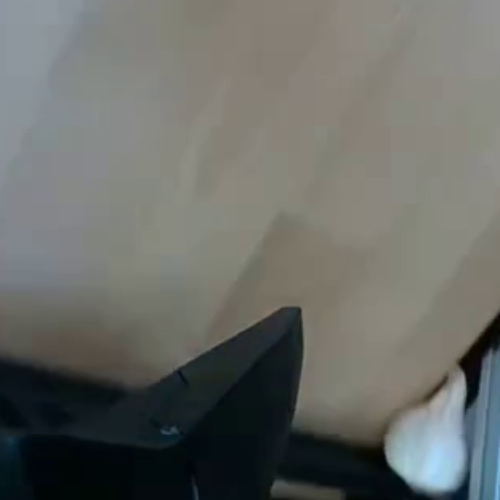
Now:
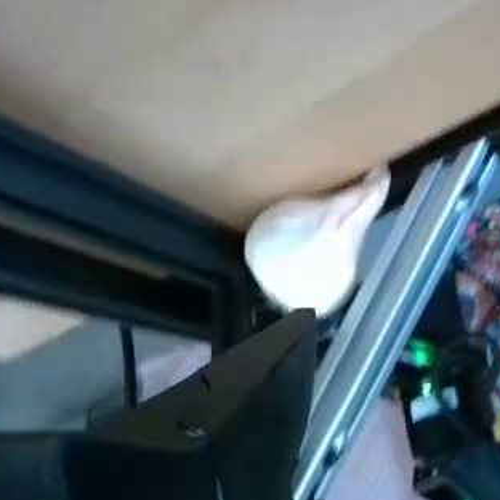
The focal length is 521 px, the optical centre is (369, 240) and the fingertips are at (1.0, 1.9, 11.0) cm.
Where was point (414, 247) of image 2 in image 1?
[496, 414]
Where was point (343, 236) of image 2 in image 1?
[446, 423]
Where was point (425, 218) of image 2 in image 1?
[495, 392]
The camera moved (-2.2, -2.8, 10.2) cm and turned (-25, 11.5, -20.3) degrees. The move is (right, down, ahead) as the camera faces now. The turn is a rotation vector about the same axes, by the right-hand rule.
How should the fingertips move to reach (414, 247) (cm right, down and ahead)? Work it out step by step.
Match in image 1: (496, 414)
Lens distortion: small
Without the rotation = (496, 414) rotated by (25, -11.5, 20.3) degrees = (362, 196)
Parallax in x = 362 - 414 = -52 px
Pixels from centre = 362 - 369 = -7 px
Depth = (focal length * move right - pixels from centre * move ahead) / parallax = (521 * (-2.2) - (-7) * 10.2) / (-52) = (-1146.2 - (-71.4)) / (-52) = -1074.8 / (-52) = 20.7 cm
Right of the camera = (x - centre x) * depth / focal length = (414 - 369) * 20.7 / 521 = 1.8 cm
Down from the camera = (y - centre y) * depth / focal length = (247 - 240) * 20.7 / 521 = 0.3 cm
From the fingertips = (right, down, depth) - fingertips = (1.8, 0.3, 20.7) - (1.0, 1.9, 11.0) = (0.8, -1.6, 9.7) cm
Between the fingers? no
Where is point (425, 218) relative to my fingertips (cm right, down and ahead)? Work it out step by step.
Match in image 1: (495, 392)
Lens distortion: small
Without the rotation = (495, 392) rotated by (25, -11.5, 20.3) degrees = (368, 177)
Parallax in x = 368 - 425 = -57 px
Pixels from centre = 368 - 369 = -1 px
Depth = (focal length * move right - pixels from centre * move ahead) / parallax = (521 * (-2.2) - (-1) * 10.2) / (-57) = (-1146.2 - (-10.2)) / (-57) = -1136 / (-57) = 19.9 cm
Right of the camera = (x - centre x) * depth / focal length = (425 - 369) * 19.9 / 521 = 2.1 cm
Down from the camera = (y - centre y) * depth / focal length = (218 - 240) * 19.9 / 521 = -0.8 cm
From the fingertips = (right, down, depth) - fingertips = (2.1, -0.8, 19.9) - (1.0, 1.9, 11.0) = (1.1, -2.7, 8.9) cm
Between the fingers? no
